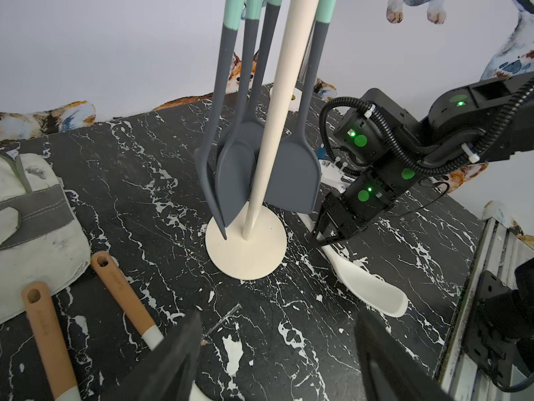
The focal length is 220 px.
the cream spatula at 368,287 lateral position vs fingertips ... 5.5 inches to the right.
fingertips to the cream spatula at 368,287 along approach axis ... 7.5 inches.
